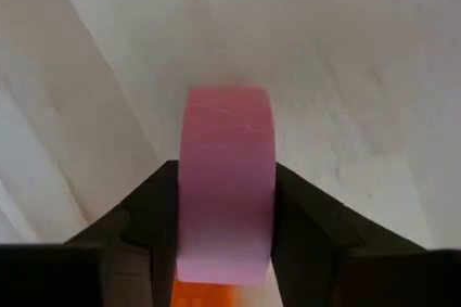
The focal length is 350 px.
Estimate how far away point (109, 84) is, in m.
0.146
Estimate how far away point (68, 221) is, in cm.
17.7
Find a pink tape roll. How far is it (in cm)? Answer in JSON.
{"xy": [228, 137], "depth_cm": 8.6}
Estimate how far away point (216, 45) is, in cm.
13.2
